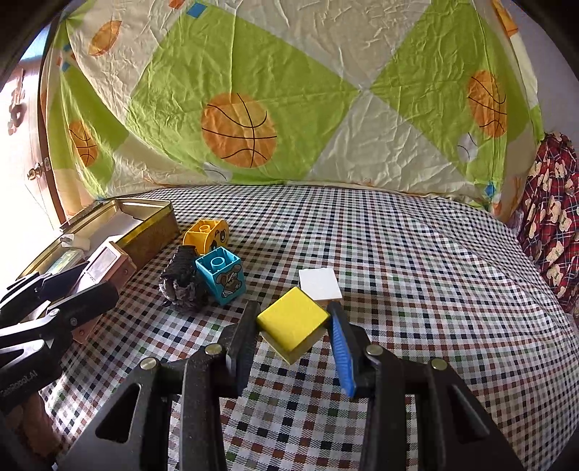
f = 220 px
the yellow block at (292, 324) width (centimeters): 3.1
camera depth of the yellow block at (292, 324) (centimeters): 10.2
